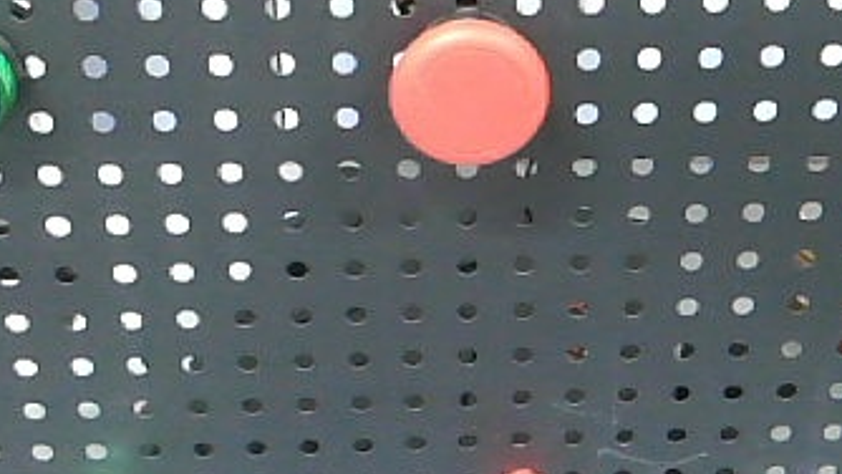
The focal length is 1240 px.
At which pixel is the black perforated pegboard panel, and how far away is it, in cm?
(276, 119), 32.5 cm
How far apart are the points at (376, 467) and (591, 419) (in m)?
0.067
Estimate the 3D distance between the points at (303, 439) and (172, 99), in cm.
11.6
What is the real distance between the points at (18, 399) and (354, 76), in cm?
14.5
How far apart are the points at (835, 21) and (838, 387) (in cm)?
11.9
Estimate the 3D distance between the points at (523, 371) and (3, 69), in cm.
16.7
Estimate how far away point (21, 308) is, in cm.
34.9
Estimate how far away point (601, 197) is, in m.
0.339
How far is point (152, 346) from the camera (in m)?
0.356
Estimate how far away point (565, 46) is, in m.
0.319
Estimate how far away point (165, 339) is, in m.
0.355
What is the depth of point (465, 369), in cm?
36.3
